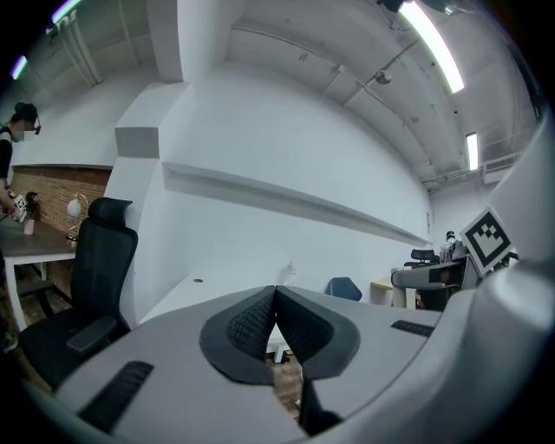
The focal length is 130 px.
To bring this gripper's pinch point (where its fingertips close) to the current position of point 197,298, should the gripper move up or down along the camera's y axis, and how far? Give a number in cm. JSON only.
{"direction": "down", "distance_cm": 28.6}

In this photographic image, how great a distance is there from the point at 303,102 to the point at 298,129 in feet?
1.473

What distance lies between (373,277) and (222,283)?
1.710 m

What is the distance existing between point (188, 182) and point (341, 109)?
6.344 feet

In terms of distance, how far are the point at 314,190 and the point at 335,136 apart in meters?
0.728

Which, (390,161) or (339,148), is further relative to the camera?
(390,161)

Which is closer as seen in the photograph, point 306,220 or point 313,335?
point 313,335

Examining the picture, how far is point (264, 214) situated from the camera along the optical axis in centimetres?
98.2

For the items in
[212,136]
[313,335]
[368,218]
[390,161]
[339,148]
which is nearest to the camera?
[313,335]

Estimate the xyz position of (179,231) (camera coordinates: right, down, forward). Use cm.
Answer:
(-65.3, 6.2, 76.7)

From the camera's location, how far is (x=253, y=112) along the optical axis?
873 millimetres

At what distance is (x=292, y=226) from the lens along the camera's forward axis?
104.8cm

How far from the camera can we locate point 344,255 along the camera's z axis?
121.3 centimetres

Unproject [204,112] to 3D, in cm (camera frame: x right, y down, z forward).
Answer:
(-54.9, -83.3, 74.2)

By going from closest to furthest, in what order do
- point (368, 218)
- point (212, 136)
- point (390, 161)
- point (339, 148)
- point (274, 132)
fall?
point (212, 136) → point (274, 132) → point (339, 148) → point (368, 218) → point (390, 161)

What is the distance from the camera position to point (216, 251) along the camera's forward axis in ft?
2.744

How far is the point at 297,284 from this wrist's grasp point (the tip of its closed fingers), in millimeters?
1018

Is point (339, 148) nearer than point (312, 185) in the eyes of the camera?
No

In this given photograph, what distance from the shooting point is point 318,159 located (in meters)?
1.019

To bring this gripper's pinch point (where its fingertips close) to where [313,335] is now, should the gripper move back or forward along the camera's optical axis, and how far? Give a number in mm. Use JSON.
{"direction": "back", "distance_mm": 48}

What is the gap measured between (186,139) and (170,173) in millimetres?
269

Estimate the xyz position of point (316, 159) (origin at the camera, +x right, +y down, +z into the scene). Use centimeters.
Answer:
(32.8, -51.8, 100.8)

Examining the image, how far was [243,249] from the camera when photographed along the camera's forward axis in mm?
900

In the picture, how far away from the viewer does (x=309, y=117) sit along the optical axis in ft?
3.470

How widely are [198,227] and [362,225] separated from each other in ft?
5.283

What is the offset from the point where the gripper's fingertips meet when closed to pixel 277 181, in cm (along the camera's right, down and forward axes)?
(-0.6, -33.0, 76.1)

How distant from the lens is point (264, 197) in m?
0.995
